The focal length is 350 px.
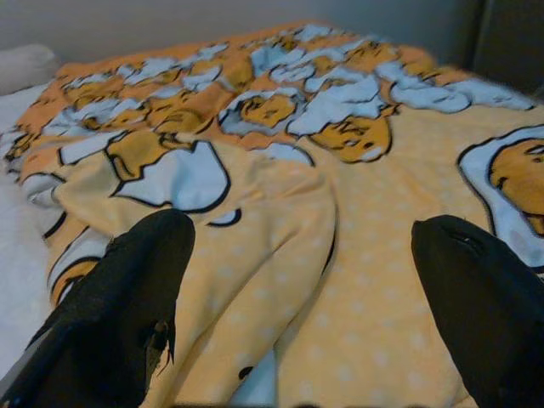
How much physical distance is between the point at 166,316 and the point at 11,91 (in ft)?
4.080

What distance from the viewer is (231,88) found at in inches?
27.39

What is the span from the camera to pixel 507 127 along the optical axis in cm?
42.8

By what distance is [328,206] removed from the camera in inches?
14.03

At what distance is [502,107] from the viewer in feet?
1.572

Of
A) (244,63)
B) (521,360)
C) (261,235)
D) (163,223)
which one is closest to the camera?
(521,360)

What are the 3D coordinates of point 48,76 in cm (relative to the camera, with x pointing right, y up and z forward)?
(-69.0, 38.9, 103.8)

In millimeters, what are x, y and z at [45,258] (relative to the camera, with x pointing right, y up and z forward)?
(-259, -61, 386)

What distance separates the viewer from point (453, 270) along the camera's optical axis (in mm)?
81

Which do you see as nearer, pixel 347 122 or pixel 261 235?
pixel 261 235

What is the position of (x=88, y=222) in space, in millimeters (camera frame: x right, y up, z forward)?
(-171, -16, 314)

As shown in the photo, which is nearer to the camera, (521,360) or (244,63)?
(521,360)

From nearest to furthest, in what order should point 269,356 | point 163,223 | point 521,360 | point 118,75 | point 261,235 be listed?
point 521,360 → point 163,223 → point 269,356 → point 261,235 → point 118,75

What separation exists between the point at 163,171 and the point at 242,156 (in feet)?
0.315

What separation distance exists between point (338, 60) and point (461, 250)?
30.26 inches

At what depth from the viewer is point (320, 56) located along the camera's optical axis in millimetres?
808

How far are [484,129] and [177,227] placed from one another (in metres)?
0.456

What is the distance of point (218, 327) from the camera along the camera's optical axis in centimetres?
23.4

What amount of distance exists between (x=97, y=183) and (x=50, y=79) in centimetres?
92.5

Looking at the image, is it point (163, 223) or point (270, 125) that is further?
point (270, 125)

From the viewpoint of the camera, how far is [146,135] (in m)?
0.425

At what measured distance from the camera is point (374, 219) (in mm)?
345

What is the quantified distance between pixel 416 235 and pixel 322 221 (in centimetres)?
23.8
